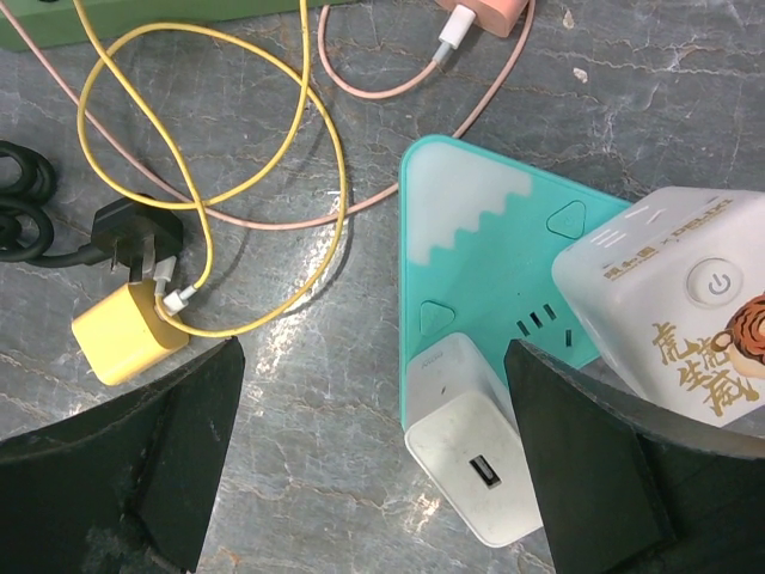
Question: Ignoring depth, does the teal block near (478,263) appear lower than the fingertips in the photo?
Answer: no

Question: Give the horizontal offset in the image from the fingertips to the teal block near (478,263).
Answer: 4.2 centimetres right

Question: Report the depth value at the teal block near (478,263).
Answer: roughly 18.8 centimetres

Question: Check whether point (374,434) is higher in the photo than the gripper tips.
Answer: no

